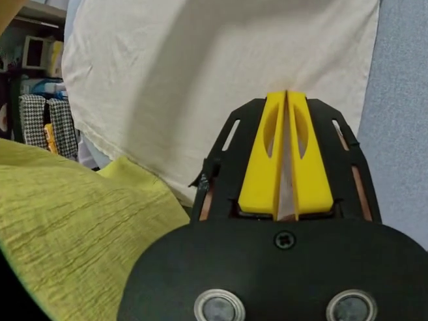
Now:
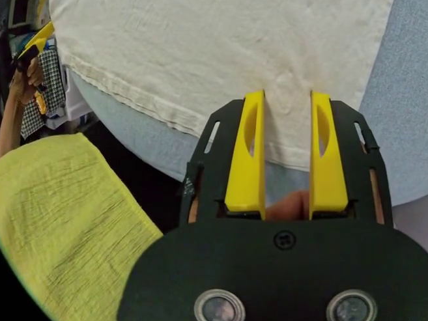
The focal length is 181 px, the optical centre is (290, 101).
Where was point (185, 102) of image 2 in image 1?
[186, 181]
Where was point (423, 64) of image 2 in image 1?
[410, 127]
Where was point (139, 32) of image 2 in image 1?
[143, 116]
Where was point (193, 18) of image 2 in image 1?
[187, 109]
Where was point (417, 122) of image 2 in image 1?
[412, 182]
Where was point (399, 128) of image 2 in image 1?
[393, 192]
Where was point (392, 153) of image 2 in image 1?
[390, 216]
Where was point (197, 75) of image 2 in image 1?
[195, 159]
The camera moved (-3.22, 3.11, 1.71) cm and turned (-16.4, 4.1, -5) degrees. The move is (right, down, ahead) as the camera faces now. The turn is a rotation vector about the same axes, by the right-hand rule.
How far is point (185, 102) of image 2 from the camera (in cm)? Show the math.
In image 1: (186, 181)
Lens distortion: too large to triangulate
Estimated depth ~ 19.4 cm
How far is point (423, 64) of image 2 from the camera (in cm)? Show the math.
In image 1: (410, 127)
Lens distortion: too large to triangulate
Estimated depth ~ 18.3 cm
